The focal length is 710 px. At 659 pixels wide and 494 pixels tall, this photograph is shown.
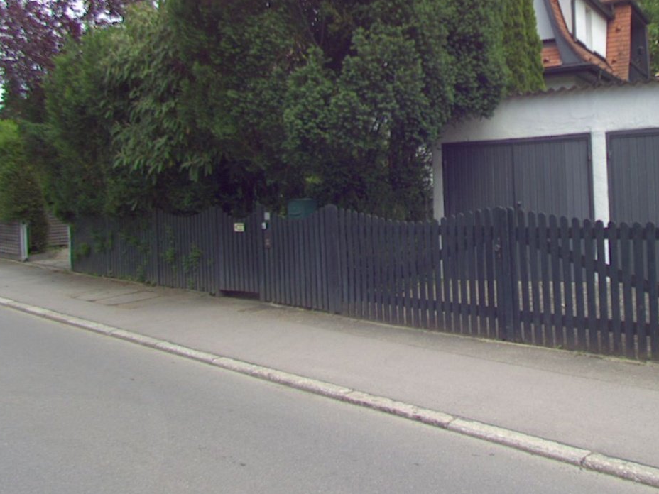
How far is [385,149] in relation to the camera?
885 centimetres

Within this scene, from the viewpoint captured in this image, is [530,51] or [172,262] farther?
[530,51]

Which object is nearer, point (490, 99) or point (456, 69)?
point (456, 69)

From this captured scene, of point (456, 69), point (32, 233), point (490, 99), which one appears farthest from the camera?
point (32, 233)

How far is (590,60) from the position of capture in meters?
17.6

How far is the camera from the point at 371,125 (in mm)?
8299

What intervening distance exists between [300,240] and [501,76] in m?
3.57

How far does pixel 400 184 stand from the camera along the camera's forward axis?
33.1 feet

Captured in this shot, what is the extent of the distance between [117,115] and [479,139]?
5.98 meters

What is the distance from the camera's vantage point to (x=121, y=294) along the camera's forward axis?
39.3 feet

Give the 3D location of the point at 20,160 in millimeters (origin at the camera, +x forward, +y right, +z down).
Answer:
(19002, -7596, -2163)

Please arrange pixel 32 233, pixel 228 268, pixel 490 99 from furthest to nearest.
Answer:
pixel 32 233, pixel 228 268, pixel 490 99

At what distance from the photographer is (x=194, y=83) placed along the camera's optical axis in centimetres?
1015

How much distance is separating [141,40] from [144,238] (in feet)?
11.3

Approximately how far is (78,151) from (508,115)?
7.75m

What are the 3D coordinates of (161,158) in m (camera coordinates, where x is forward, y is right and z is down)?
(10.73, -2.39, -1.27)

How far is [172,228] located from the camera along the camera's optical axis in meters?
12.1

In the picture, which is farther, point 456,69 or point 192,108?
point 192,108

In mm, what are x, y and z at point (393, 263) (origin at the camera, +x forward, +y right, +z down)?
(8078, 730, 182)

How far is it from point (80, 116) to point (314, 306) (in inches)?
232

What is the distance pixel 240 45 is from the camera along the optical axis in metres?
8.89

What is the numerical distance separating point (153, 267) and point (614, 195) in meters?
7.86

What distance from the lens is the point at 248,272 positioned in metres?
10.7
